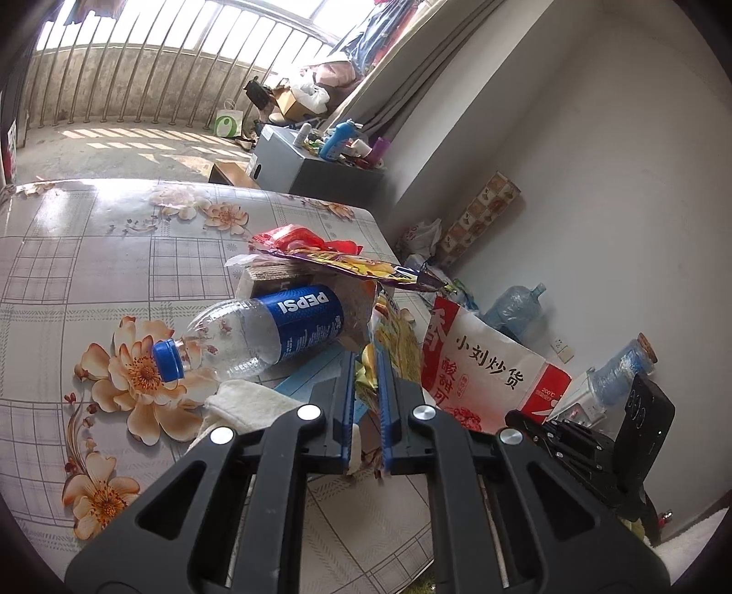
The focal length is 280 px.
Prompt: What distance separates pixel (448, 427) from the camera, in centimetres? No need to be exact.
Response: 7 cm.

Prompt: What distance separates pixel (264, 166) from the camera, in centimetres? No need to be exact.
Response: 108 cm.

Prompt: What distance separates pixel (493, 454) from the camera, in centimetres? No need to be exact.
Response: 6 cm.

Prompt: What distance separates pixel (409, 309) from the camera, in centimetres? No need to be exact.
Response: 46 cm.

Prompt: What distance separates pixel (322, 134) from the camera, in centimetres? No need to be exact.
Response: 116 cm.

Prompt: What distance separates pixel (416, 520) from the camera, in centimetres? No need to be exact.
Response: 20 cm.

